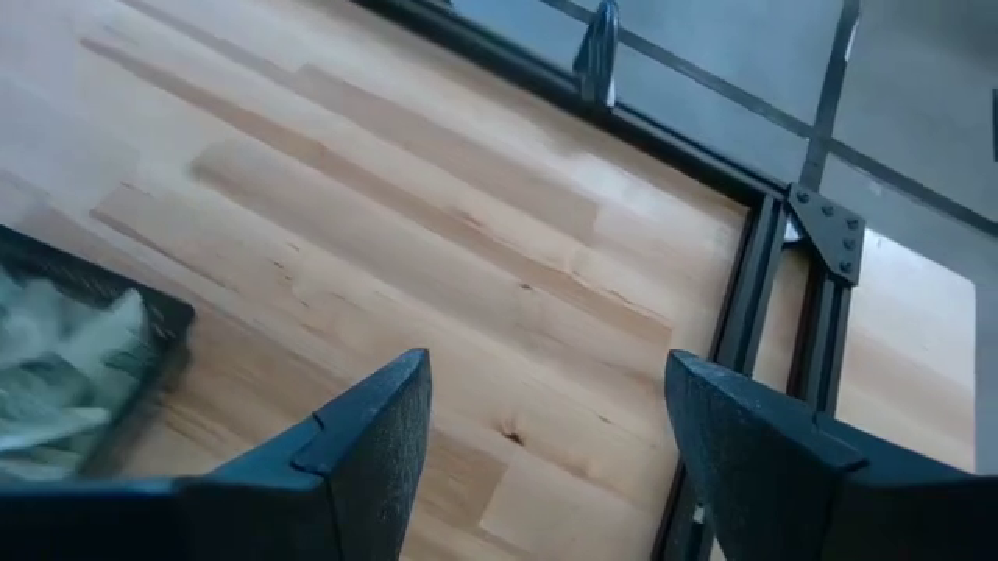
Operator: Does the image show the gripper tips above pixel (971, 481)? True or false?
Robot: True.
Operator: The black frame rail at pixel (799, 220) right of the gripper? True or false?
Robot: True.
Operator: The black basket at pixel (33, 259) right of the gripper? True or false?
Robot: False.
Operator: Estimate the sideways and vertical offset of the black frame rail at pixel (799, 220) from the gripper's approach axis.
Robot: Right: 19.0 centimeters, down: 2.8 centimeters.
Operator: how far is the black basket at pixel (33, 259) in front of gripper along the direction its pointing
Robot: 11.2 centimeters.
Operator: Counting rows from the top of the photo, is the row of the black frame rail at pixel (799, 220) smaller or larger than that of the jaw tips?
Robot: Smaller.
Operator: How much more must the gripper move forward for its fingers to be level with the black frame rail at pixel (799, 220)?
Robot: 24.7 centimeters.
